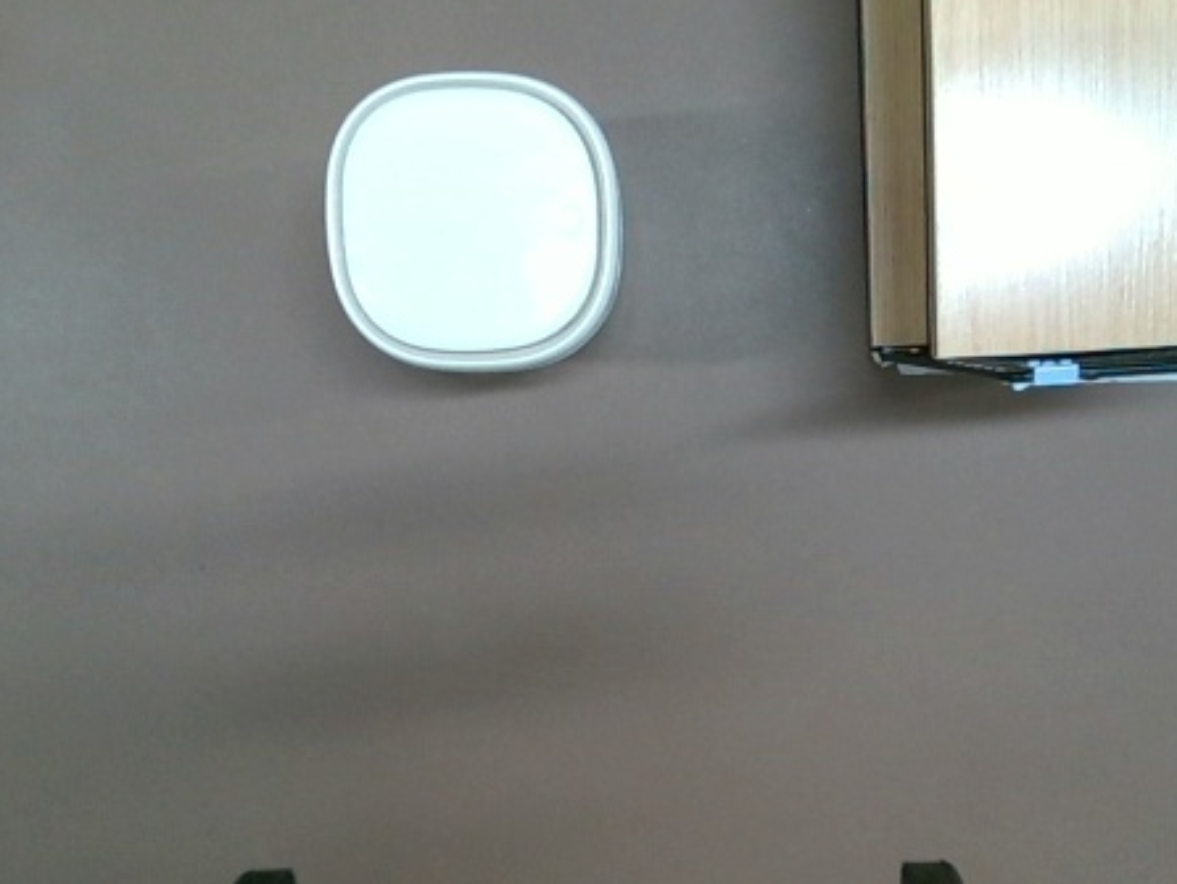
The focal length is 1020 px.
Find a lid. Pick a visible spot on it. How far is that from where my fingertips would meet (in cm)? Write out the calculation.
Where the fingertips would meet: pixel (610, 855), depth ≈ 15.5 cm
Lid: pixel (471, 180), depth ≈ 45.3 cm
Forward = object depth - fingertip depth = 45.3 - 15.5 = 29.8 cm
Right of the fingertips ≈ -8.1 cm
Down from the fingertips ≈ -19.9 cm
Straight-line distance = √(forward² + right² + down²) = √(29.8² + (-8.1)² + (-19.9)²) = 36.7 cm
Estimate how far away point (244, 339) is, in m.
0.601
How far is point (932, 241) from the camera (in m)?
0.433
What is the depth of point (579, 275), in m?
0.462
